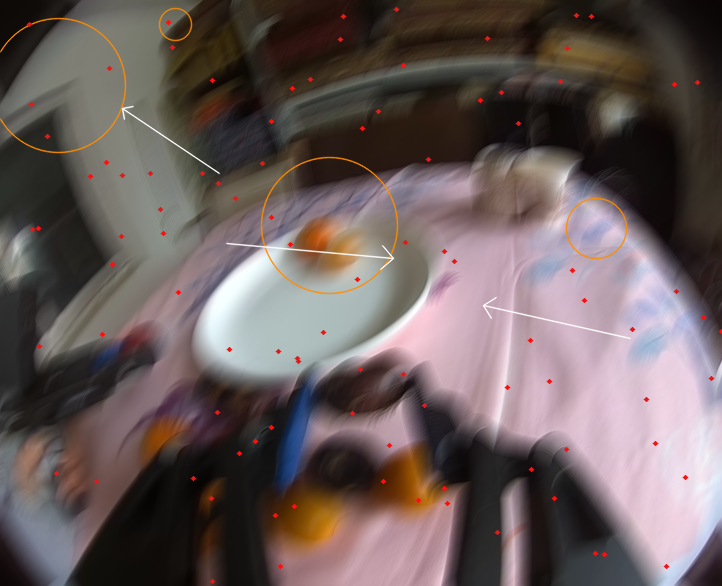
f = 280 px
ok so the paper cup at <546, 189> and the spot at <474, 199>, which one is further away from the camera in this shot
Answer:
The spot at <474, 199>.
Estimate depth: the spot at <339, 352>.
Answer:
~8.8 inches.
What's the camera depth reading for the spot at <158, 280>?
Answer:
~45.4 inches.
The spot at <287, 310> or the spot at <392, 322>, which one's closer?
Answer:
The spot at <392, 322>.
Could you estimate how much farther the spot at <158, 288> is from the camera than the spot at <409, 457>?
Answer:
~13.2 inches.
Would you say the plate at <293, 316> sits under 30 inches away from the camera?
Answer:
Yep.
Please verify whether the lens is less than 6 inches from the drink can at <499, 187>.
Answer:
Nope.
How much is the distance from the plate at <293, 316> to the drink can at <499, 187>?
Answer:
~11.4 inches.
